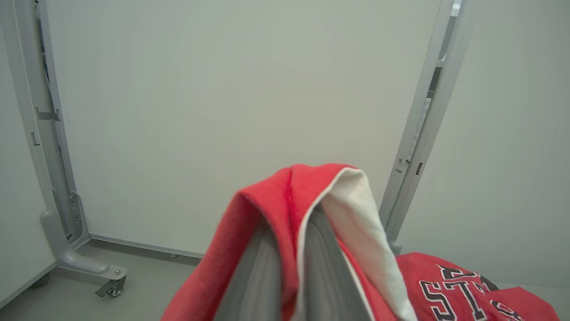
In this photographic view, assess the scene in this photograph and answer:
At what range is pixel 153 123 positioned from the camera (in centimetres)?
60.4

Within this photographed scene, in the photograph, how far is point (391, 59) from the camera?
1.689 feet

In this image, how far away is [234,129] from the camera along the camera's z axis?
23.42 inches

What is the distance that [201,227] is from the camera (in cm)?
70.7

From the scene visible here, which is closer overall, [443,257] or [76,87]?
[76,87]

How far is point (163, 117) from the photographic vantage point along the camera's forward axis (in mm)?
595

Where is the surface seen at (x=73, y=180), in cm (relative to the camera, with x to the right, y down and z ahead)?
(-68.4, 6.7, 68.2)

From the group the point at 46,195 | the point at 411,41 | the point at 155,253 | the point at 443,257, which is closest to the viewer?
the point at 411,41

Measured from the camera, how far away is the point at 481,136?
555mm

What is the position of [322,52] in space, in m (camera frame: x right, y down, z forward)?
(0.090, -0.255, 0.516)

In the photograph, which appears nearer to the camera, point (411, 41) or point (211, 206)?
point (411, 41)

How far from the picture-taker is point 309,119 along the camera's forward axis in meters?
0.575

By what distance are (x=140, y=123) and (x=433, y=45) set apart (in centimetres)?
77.9

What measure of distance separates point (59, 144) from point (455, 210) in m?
1.197

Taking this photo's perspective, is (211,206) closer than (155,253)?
Yes

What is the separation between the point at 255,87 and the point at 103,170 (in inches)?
21.47

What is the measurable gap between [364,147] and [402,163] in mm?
121

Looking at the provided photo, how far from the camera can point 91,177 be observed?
26.57 inches

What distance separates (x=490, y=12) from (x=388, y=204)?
20.62 inches

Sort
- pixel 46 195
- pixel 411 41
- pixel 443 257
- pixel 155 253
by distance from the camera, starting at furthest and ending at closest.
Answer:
pixel 155 253 > pixel 443 257 > pixel 46 195 > pixel 411 41

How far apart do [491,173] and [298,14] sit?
0.662m

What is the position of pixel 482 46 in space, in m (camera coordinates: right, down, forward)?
(0.464, -0.265, 0.487)

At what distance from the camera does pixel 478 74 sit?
0.508 meters
